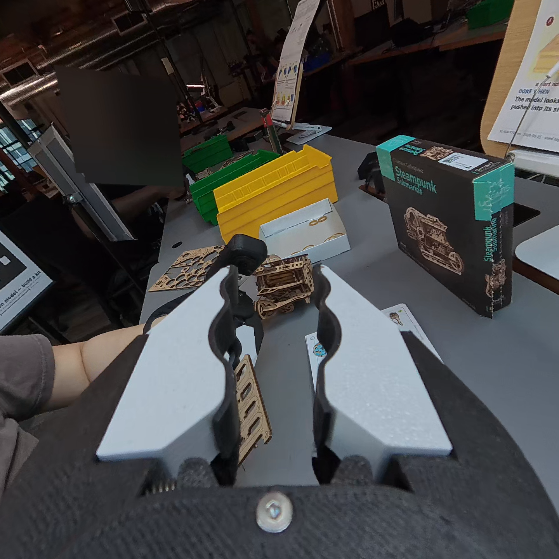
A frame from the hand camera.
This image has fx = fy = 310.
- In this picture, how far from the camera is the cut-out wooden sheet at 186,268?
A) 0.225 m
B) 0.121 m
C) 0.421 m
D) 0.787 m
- D
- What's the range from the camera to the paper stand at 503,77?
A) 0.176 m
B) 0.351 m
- B
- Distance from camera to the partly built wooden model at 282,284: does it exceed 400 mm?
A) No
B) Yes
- B
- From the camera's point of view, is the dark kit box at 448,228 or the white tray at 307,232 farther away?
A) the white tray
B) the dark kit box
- A
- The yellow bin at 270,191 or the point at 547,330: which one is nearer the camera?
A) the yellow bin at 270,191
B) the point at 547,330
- B
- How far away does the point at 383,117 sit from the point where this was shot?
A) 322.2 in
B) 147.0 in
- B
